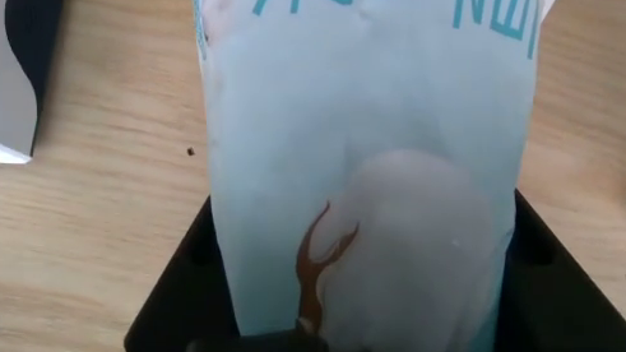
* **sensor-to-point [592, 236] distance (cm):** 18.5
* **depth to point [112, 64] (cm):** 18.9
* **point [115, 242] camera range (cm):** 18.0
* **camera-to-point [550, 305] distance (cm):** 7.3
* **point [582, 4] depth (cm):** 19.8
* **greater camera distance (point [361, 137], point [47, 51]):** point [47, 51]
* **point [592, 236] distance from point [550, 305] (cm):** 14.1
